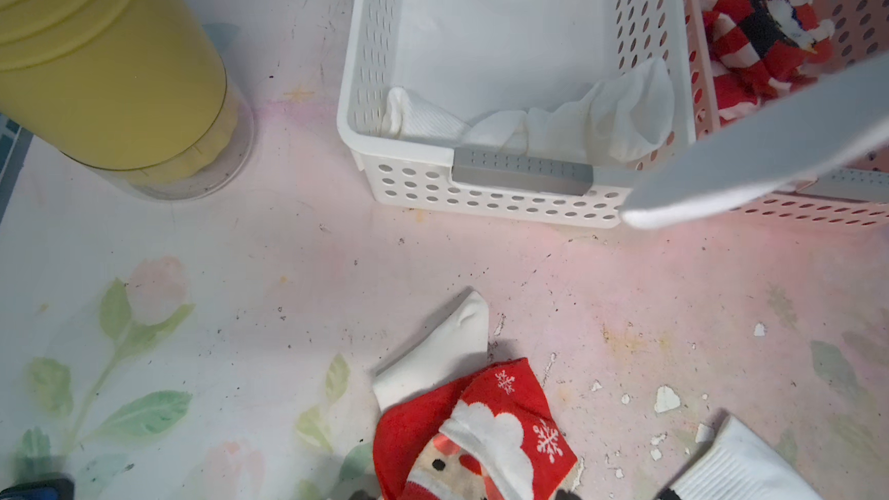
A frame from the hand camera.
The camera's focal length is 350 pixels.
[request] How big is the gap between the gripper tips and the white basket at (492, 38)? Use inches. Round it. Say it as you would aloud.
[reply] Fourteen inches
